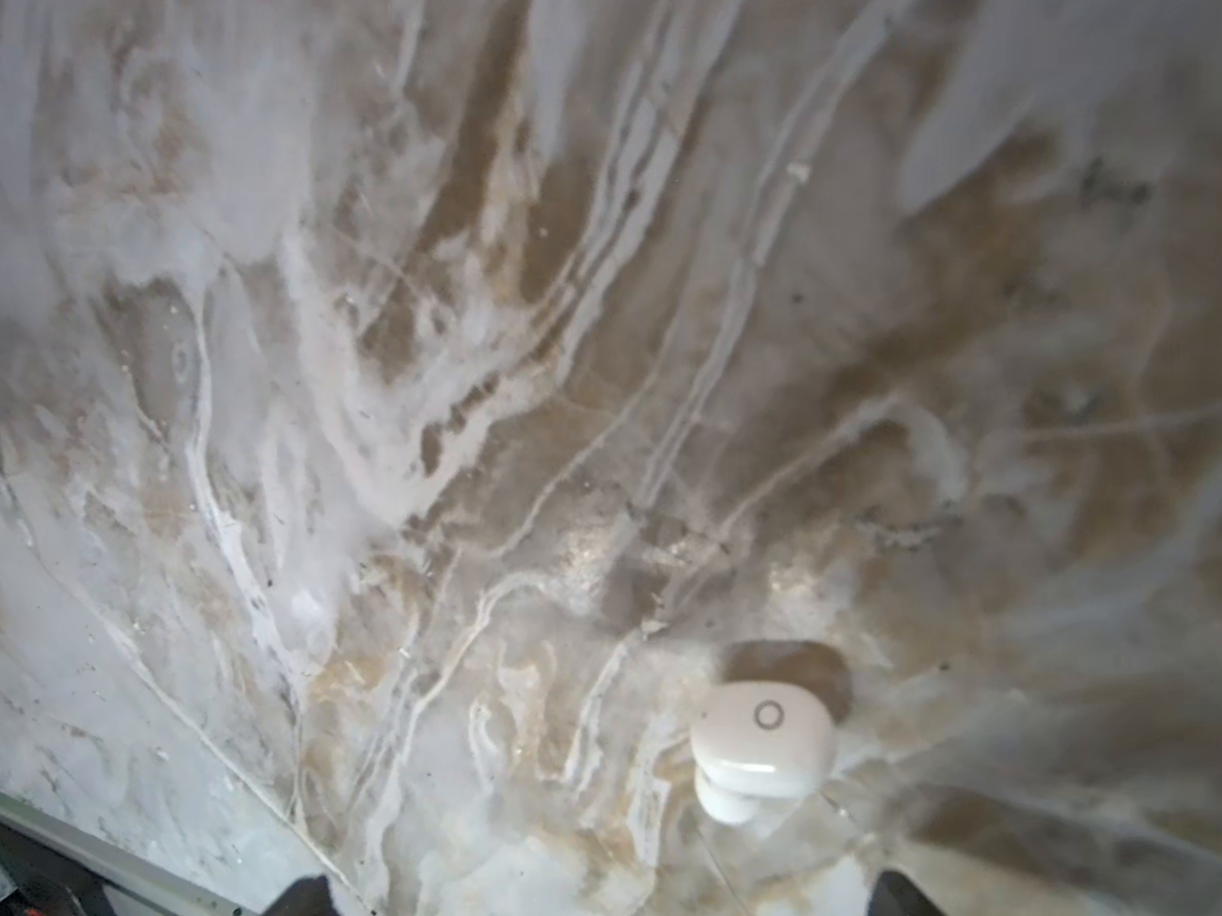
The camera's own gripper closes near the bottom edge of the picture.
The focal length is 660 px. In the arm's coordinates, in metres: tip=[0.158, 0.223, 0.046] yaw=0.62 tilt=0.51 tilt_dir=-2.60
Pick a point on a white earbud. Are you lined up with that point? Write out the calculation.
White earbud: pixel (764, 751)
Spot straight below the gripper: (680, 760)
Gap right in the picture ≈ 0.016 m
Gap up in the picture ≈ 0.014 m
Picture right, in the arm's axes = (cos(yaw), sin(yaw)) = (cos(0.62), sin(0.62)) = (0.814, 0.581)
Picture up, in the arm's axes = (-sin(yaw), cos(yaw)) = (-0.581, 0.814)
Move = gap right × picture right + gap up × picture up = 0.016 × (0.814, 0.581) + 0.014 × (-0.581, 0.814) = (0.005, 0.021) m
Goal = tip + move = (0.158, 0.223) + (0.005, 0.021) = (0.163, 0.244) m
Length of the move = √(0.005² + 0.021²) = 0.022 m
Lined up (within 0.02 m)? 0.022 ≥ 0.02, so no
